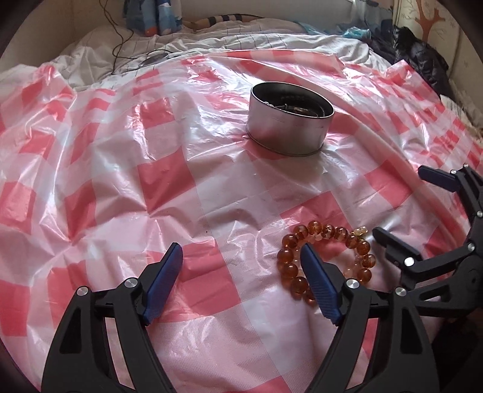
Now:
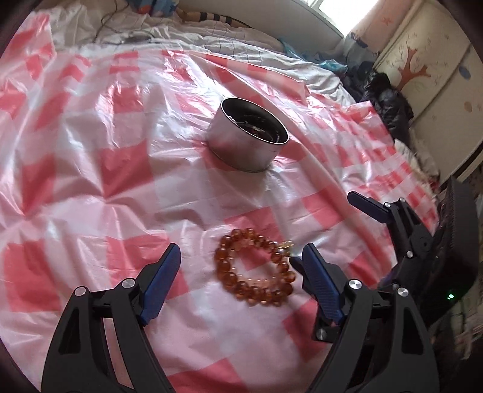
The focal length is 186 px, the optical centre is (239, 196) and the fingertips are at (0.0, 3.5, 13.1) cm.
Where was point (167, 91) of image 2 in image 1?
[195, 95]
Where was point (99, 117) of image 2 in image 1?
[130, 136]
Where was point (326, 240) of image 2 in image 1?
[398, 220]
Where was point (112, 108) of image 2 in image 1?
[141, 124]
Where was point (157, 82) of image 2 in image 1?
[182, 89]
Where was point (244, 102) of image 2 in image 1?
[277, 84]
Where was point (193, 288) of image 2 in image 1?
[245, 299]
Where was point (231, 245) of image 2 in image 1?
[296, 245]
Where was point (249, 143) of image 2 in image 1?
[293, 124]
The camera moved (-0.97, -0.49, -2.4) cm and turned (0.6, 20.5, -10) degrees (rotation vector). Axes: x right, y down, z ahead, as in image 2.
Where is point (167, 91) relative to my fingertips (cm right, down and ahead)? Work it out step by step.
In image 1: (195, 95)
Lens distortion: too large to triangulate
Depth ≈ 23.2 cm
Right of the camera ≈ -10.8 cm
Down from the camera ≈ -15.8 cm
Offset = (right, down, depth) − fingertips = (-10.8, -15.8, 23.2) − (0.0, 3.5, 13.1) = (-10.8, -19.3, 10.1) cm
Between the fingers? no
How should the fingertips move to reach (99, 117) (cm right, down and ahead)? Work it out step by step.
In image 1: (130, 136)
Lens distortion: too large to triangulate
Depth ≈ 15.6 cm
Right of the camera ≈ -16.4 cm
Down from the camera ≈ -9.2 cm
Offset = (right, down, depth) − fingertips = (-16.4, -9.2, 15.6) − (0.0, 3.5, 13.1) = (-16.4, -12.7, 2.5) cm
Between the fingers? no
